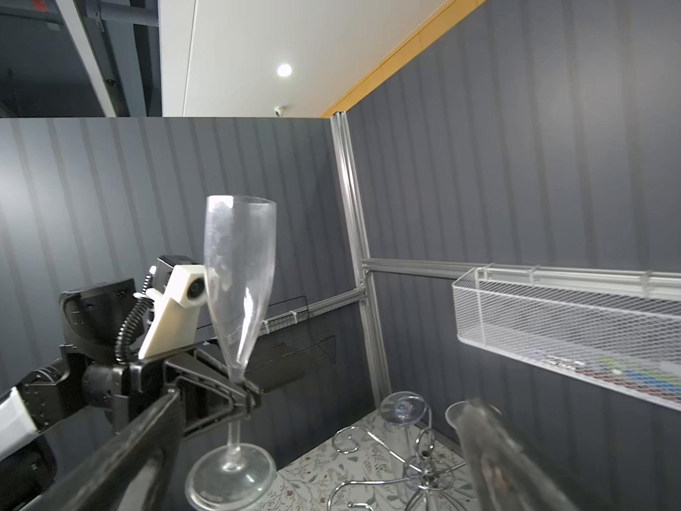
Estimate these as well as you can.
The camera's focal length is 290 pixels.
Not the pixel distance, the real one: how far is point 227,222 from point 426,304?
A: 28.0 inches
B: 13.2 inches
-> A
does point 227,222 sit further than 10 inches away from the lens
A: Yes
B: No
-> B
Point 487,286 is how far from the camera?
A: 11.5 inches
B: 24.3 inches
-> B
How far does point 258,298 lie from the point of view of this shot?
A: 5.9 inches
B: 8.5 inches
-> B
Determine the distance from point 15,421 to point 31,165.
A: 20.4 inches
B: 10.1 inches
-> A
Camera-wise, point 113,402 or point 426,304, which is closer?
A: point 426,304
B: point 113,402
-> B
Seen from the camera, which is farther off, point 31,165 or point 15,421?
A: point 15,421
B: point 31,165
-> B
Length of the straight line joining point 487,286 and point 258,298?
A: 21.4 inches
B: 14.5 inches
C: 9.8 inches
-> A
